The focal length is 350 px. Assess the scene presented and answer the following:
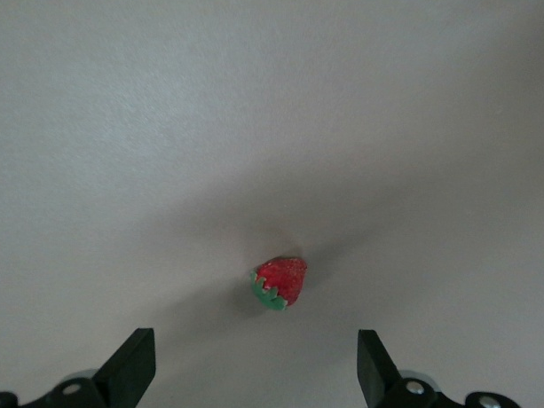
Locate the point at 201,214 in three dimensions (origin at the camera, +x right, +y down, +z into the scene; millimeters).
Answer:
(-43, 6, 215)

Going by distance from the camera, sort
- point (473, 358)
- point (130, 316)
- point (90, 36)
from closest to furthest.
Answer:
point (90, 36) < point (130, 316) < point (473, 358)

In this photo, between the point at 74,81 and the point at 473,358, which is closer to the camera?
the point at 74,81

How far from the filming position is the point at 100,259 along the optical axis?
0.210 m

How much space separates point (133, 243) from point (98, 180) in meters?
0.043

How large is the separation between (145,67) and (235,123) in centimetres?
6.0

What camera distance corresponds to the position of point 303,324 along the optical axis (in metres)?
0.234

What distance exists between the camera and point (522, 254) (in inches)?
9.83

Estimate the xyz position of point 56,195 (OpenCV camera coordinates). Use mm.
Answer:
(-126, -5, 202)

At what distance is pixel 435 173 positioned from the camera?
233 mm

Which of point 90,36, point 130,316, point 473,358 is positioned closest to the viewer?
point 90,36

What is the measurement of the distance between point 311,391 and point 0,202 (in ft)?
0.758

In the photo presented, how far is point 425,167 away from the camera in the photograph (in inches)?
9.10

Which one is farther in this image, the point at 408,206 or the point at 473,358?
the point at 473,358

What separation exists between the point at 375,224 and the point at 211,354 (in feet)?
0.459

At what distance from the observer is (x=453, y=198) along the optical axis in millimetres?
237

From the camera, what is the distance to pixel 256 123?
0.212 meters

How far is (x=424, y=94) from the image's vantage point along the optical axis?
0.224 meters

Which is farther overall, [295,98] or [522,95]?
[522,95]

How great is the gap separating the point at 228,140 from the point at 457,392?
253 mm

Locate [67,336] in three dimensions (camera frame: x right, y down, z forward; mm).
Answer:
(-127, 82, 213)

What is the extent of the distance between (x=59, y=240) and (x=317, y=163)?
163mm

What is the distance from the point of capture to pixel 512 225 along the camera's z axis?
24.6 centimetres
